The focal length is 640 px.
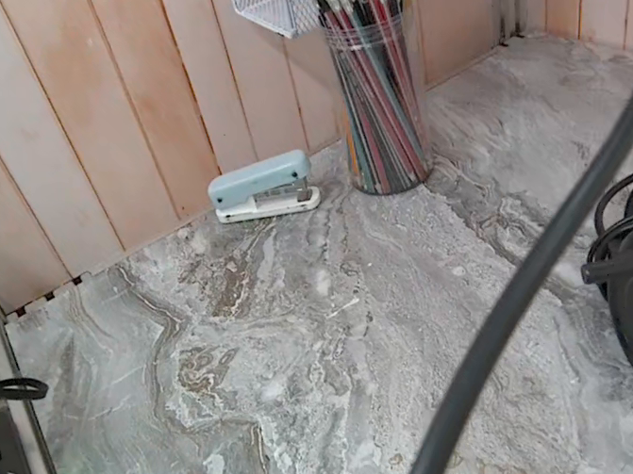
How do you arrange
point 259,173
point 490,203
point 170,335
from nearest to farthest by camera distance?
point 170,335
point 490,203
point 259,173

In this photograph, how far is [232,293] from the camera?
0.554 metres

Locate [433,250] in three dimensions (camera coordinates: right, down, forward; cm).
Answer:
(9.9, 1.2, 53.3)

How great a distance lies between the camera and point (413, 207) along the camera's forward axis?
58.8 centimetres

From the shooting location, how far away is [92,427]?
466 millimetres

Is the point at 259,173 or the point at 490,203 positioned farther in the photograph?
the point at 259,173

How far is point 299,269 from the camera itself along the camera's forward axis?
556mm

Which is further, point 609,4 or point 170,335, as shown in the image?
point 609,4

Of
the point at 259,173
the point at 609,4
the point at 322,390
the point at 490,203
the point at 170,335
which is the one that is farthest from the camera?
the point at 609,4

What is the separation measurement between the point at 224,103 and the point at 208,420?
0.400m

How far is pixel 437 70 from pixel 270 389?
55.2 centimetres

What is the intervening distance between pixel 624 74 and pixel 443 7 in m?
0.249

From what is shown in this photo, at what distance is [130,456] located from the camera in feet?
1.425

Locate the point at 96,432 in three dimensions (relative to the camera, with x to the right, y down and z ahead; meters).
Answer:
(-0.160, 0.135, 0.460)

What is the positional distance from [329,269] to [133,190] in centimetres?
28.8

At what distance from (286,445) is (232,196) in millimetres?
280

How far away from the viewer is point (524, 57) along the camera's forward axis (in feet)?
2.559

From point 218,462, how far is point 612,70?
1.887 ft

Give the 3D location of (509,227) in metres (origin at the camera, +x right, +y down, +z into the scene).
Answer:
(0.164, -0.006, 0.533)

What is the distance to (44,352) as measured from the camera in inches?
21.67

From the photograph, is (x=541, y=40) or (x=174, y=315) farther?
(x=541, y=40)

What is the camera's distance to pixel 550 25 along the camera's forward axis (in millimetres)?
864

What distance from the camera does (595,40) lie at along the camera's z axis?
0.811 meters
